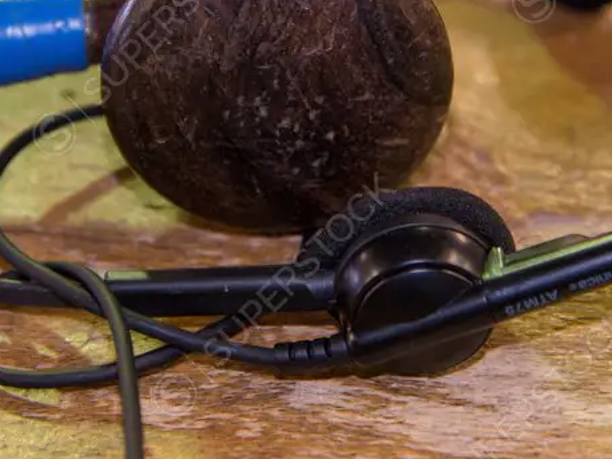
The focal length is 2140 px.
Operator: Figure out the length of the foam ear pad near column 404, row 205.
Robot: 3.5 centimetres.
